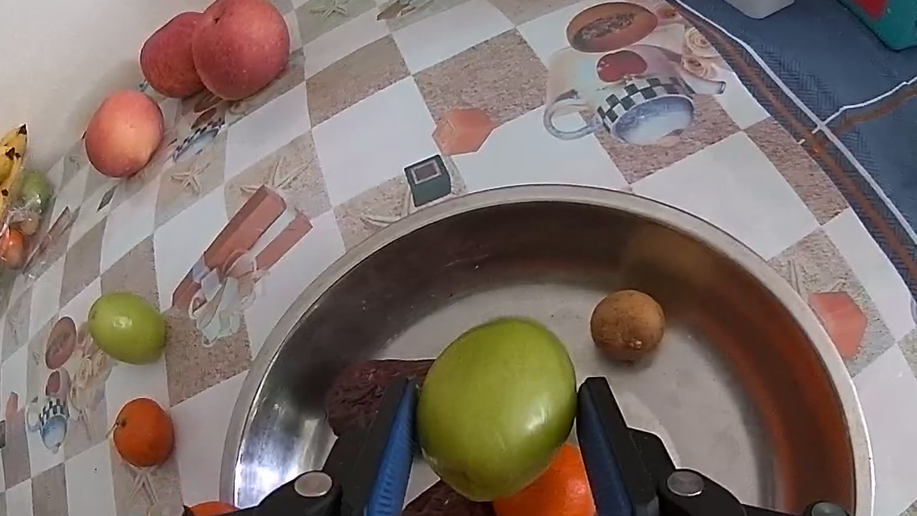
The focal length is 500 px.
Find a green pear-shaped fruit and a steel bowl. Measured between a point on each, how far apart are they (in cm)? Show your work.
Green pear-shaped fruit: pixel (496, 403), depth ≈ 10.7 cm
Steel bowl: pixel (747, 392), depth ≈ 16.0 cm
Offset in the image plane ≈ 9.4 cm
Depth offset = 16.0 − 10.7 = 5.3 cm
Straight-line distance = √(offset in the image plane² + depth offset²) = √(9.4² + 5.3²) = 10.8 cm
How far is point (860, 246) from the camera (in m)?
0.172
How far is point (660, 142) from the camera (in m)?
0.221
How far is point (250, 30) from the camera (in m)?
0.282
